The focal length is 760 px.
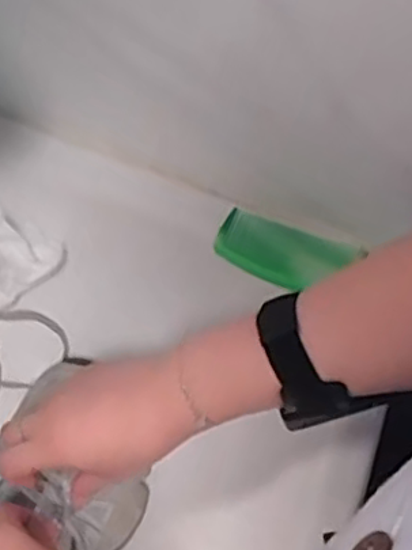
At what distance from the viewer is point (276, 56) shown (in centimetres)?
46.5

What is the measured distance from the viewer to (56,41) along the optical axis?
532 millimetres

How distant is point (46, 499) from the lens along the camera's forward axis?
51.7 cm

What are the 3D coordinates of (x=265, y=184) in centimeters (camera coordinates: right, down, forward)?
(4.2, -6.4, 55.8)

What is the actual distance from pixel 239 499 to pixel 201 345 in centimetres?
15.7

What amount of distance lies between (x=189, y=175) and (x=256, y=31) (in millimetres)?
159

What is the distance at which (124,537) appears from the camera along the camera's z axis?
0.586 meters

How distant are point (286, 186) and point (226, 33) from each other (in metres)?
0.124

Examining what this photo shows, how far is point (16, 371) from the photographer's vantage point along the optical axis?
640 millimetres

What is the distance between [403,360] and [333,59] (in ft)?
0.571

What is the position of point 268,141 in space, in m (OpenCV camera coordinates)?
(0.041, -0.088, 0.525)

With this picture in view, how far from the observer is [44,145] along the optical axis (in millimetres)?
617

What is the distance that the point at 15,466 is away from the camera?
46.8 centimetres

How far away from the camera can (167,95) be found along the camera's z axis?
1.751 ft

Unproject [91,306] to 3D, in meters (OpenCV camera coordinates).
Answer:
(-0.096, 0.027, 0.634)

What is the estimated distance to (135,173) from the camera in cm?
60.6

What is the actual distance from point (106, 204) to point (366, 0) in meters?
0.270
